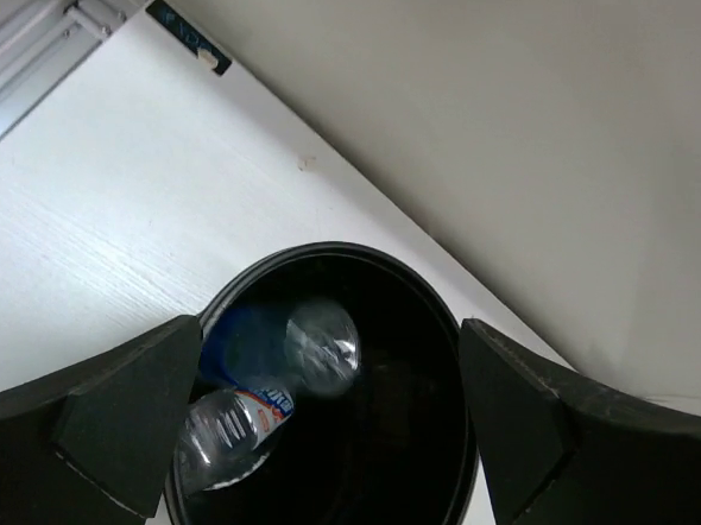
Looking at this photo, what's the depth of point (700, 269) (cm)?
Close to 60.6 centimeters.

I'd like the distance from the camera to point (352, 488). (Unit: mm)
Its depth is about 407 millimeters.

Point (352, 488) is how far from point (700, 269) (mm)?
Somewhere around 531 millimeters.

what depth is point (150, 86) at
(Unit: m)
Roughly 0.538 meters.

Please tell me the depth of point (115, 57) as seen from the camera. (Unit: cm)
Depth: 52.0 centimeters.

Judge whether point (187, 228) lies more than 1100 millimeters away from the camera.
No

